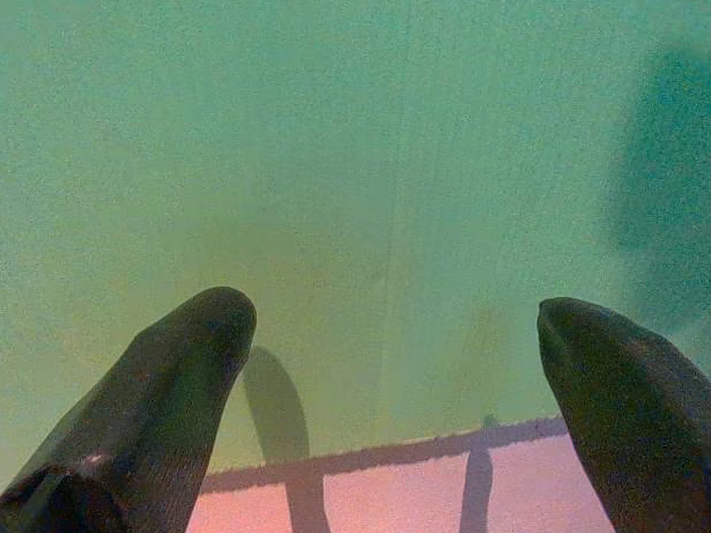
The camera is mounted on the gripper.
* **more remote of the point at (x=156, y=330) and the point at (x=291, y=523):** The point at (x=291, y=523)
* **true distance the point at (x=93, y=96) to the point at (x=156, y=330):** 5.6 cm
* **far object the point at (x=450, y=191) vs the point at (x=63, y=137):** The point at (x=450, y=191)
* **camera-to-point at (x=138, y=76) distance:** 10.0 cm
* **the point at (x=93, y=96) depth value:** 10.0 cm
* **estimated depth of the point at (x=466, y=67):** 10.9 cm
